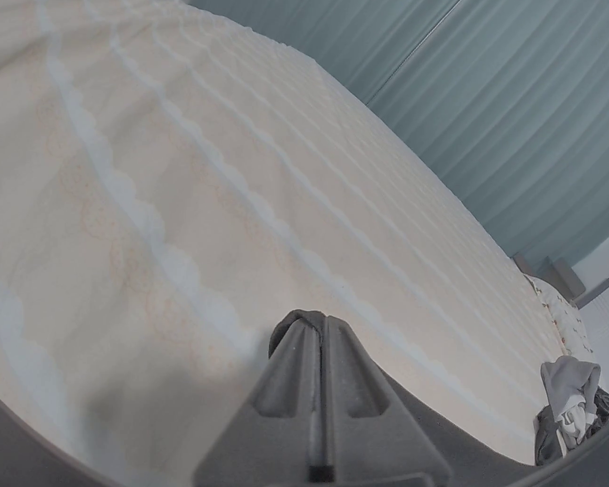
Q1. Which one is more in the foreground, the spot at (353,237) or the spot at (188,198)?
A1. The spot at (188,198).

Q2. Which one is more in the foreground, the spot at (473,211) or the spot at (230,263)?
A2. The spot at (230,263).

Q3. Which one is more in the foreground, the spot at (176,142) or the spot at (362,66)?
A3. The spot at (176,142).

